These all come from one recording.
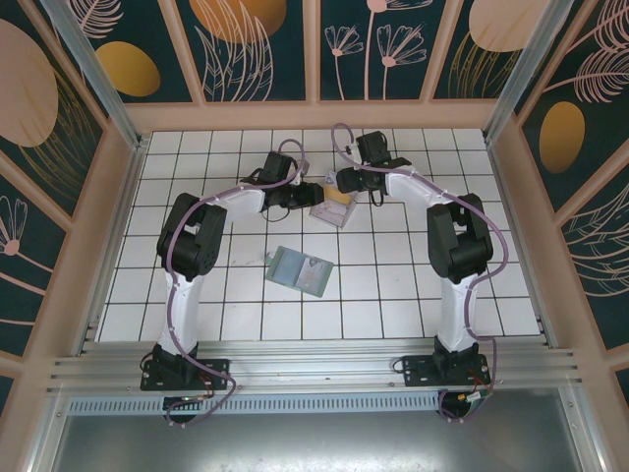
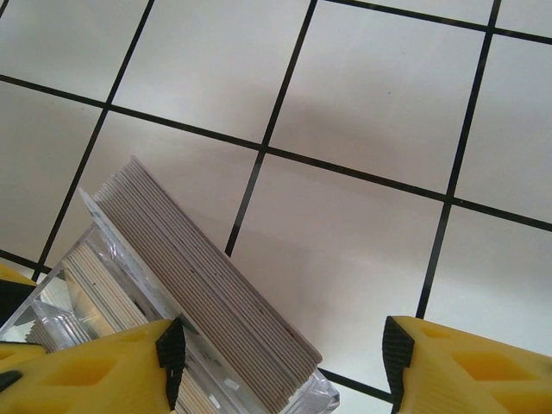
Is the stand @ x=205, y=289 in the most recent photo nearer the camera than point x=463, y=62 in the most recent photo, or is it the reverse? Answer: The stand @ x=205, y=289 in the most recent photo.
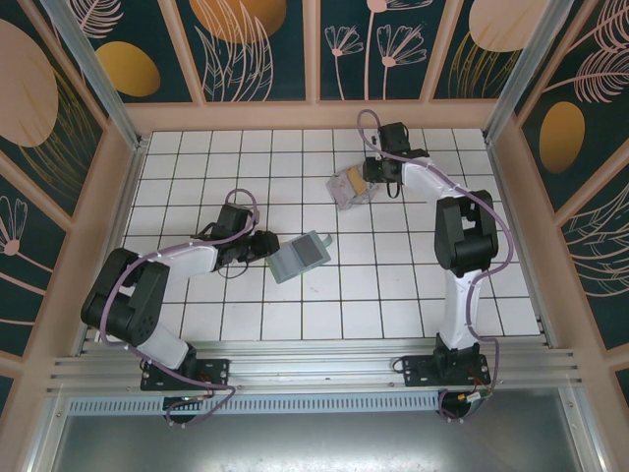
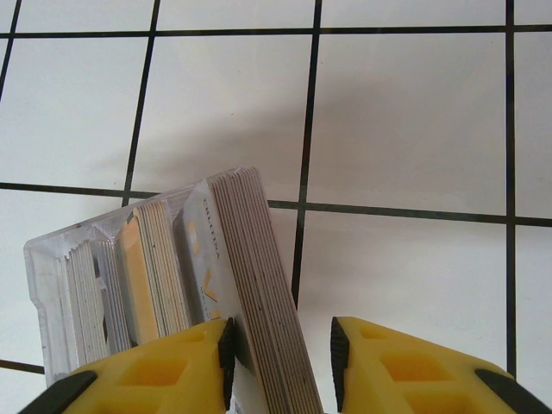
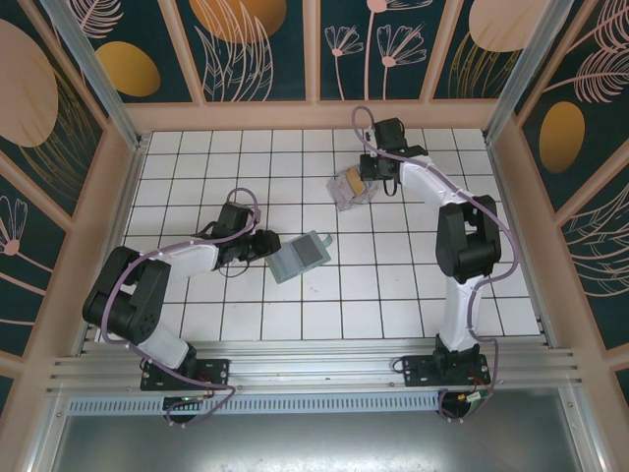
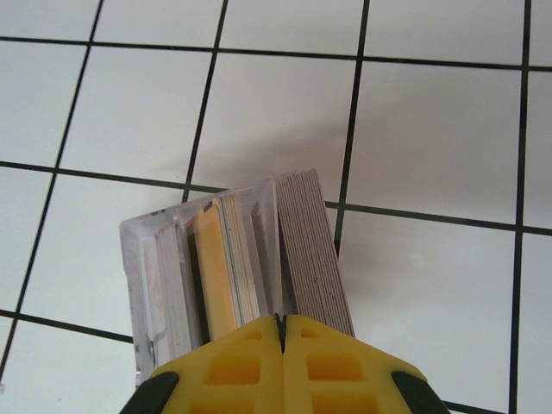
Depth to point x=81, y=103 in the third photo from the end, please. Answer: ~20.6 cm.
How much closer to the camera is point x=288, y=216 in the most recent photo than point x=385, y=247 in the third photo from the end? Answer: 5.4 cm.
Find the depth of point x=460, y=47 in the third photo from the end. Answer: ~17.7 cm.
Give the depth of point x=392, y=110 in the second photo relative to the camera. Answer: ~18.3 cm.
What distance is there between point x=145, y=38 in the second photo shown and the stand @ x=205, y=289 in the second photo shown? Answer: ~18.2 cm.
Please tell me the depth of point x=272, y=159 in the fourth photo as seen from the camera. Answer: ~18.3 cm.
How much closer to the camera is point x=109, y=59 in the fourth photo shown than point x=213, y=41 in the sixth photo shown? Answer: 3.2 cm.
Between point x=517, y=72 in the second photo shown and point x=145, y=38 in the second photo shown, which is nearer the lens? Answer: Point x=517, y=72 in the second photo shown.
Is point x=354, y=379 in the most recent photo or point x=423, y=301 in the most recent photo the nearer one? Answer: Point x=354, y=379 in the most recent photo.
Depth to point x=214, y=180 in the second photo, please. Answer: ~18.7 cm.
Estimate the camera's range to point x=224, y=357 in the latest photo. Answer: ~7.0 cm.
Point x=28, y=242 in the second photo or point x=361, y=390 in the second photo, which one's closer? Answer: Point x=361, y=390 in the second photo.
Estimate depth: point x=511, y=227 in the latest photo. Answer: ~19.2 cm.
